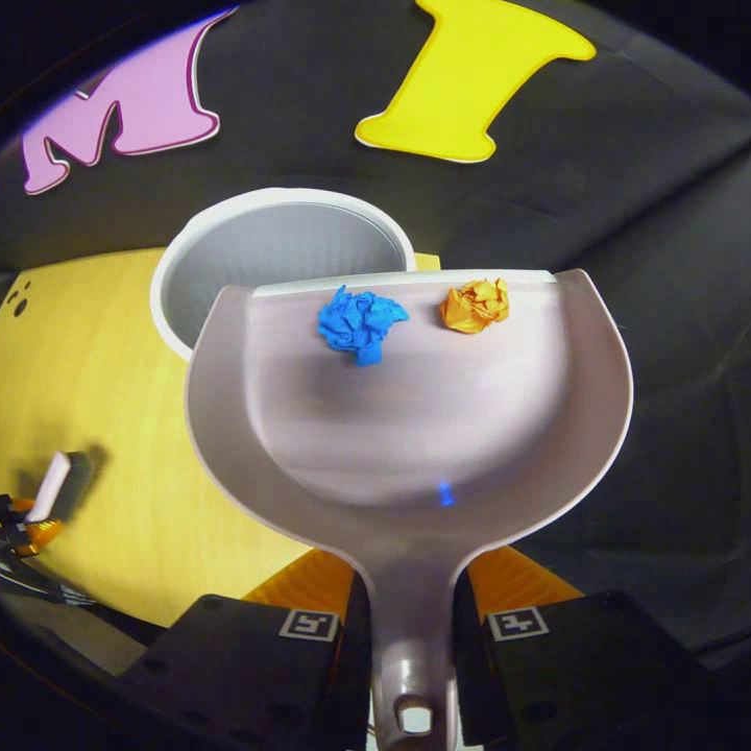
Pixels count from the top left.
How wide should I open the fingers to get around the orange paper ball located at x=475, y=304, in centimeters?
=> Somewhere near 3.6 cm.
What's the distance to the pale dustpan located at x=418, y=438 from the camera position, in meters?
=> Looks like 0.162 m.
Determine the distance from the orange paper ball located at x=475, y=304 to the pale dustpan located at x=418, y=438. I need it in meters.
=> Around 0.082 m.
